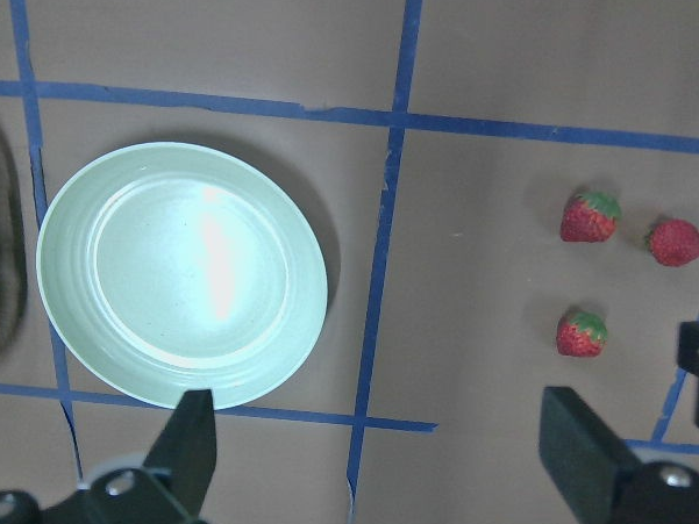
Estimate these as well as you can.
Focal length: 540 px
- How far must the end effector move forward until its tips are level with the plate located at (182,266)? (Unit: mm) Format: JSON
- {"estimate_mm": 225}
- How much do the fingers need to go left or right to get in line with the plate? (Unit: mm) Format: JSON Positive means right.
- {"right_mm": -126}
